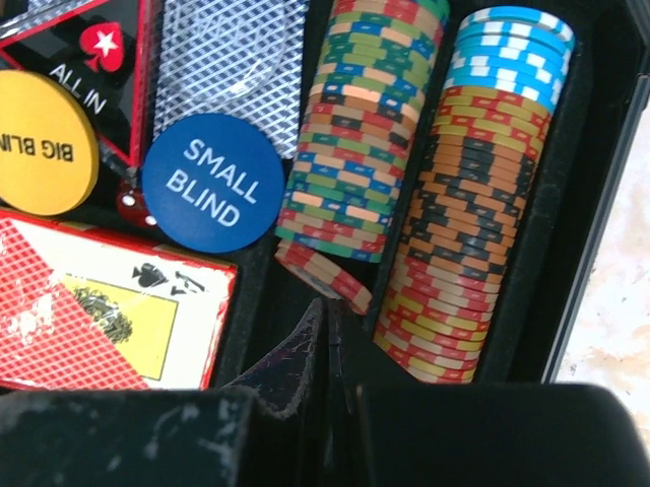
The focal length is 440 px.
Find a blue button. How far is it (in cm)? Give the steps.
Location: (212, 167)
Opposite edges: (145, 162), (280, 203)
Size in pixels = sqrt((280 - 145)^2 + (203 - 162)^2) = 141 px
Real size: about 4.8 cm
Distance from the camera = focal length * real size / size in pixels = 440 * 4.8 / 141 = 15.0 cm
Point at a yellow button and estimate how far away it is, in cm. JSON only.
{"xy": [30, 144], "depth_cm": 14.5}
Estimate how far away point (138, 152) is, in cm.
14.8
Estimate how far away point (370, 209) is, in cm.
14.5
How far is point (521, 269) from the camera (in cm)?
15.8
